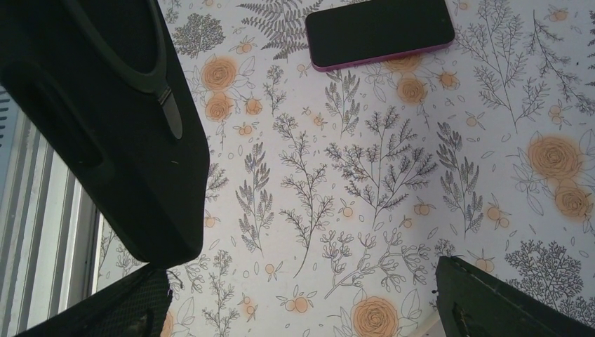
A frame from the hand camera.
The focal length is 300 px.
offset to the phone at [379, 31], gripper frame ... 7.5 centimetres to the right, 6.9 centimetres up, 27.5 centimetres forward
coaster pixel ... not in frame
